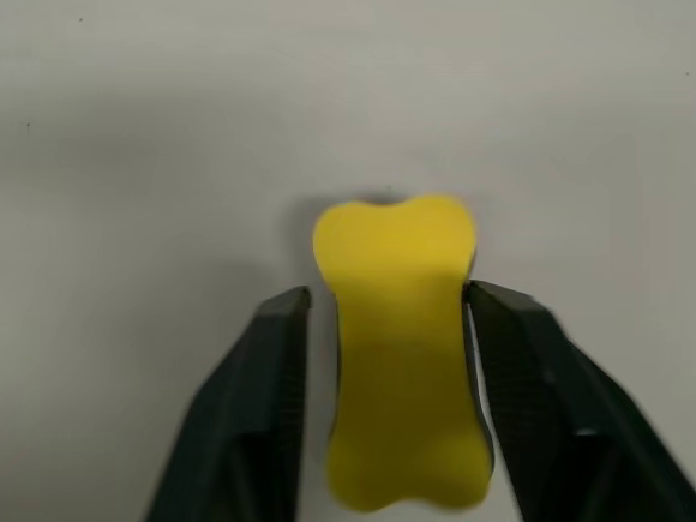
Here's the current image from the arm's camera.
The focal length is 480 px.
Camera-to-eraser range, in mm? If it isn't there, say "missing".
98 mm.

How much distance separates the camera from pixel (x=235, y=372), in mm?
70 mm.

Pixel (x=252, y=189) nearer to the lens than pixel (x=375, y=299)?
No.

